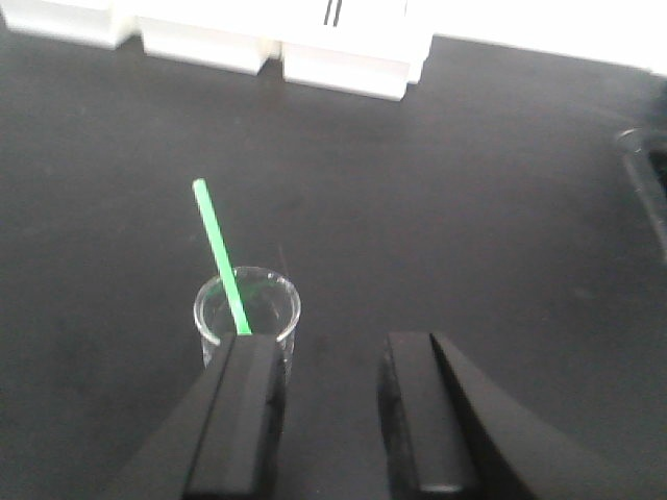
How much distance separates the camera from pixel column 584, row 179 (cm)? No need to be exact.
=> 46 cm
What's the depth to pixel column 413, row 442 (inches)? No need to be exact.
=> 3 in
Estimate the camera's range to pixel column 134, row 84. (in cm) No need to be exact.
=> 51 cm
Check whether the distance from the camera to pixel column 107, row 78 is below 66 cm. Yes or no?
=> yes
